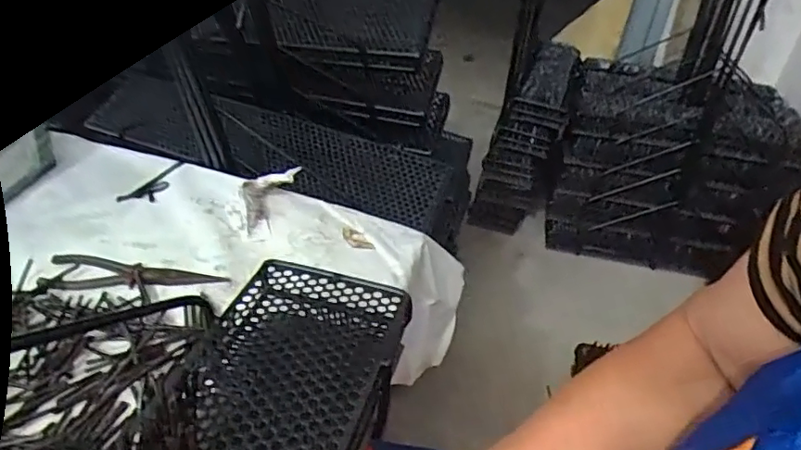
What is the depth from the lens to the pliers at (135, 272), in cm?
66.0
